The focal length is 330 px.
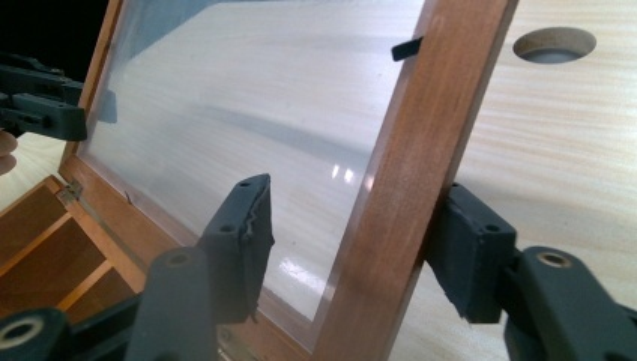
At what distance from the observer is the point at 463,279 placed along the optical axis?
2.77 inches

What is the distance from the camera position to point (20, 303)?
0.590ft

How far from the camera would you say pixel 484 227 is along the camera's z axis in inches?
2.60

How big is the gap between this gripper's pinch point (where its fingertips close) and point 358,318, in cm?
4.2

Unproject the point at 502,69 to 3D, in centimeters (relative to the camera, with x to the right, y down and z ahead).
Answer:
(13.5, -8.0, 23.7)

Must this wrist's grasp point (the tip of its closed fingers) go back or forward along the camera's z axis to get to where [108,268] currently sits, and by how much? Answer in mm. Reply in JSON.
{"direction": "forward", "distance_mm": 38}

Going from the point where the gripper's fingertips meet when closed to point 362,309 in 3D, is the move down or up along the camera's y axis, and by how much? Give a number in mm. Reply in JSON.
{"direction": "down", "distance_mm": 25}

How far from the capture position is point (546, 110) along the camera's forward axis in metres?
0.201

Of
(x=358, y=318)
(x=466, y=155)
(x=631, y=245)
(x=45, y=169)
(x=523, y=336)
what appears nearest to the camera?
(x=523, y=336)

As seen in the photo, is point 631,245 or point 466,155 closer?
point 631,245

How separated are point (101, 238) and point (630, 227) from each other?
0.251 m

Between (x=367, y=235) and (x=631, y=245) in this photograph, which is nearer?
(x=367, y=235)

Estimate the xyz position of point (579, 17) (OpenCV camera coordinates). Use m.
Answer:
(0.202, -0.126, 0.251)

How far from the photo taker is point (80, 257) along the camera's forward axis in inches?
7.72

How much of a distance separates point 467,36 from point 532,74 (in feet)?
0.645

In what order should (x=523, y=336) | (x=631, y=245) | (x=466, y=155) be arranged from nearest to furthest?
1. (x=523, y=336)
2. (x=631, y=245)
3. (x=466, y=155)

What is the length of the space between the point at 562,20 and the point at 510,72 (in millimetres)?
76

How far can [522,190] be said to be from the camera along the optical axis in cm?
17.1

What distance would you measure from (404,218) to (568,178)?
0.144 m

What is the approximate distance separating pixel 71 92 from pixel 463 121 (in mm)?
287

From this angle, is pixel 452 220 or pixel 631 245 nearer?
pixel 452 220

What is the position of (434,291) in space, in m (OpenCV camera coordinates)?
(0.054, 0.051, 0.151)

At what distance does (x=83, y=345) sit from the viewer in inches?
2.15

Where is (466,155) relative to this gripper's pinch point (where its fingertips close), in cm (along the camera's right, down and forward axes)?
(8.1, -2.1, 8.4)

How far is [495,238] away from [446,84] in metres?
0.034

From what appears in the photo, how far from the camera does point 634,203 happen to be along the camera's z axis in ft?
0.492

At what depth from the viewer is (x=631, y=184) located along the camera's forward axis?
156mm
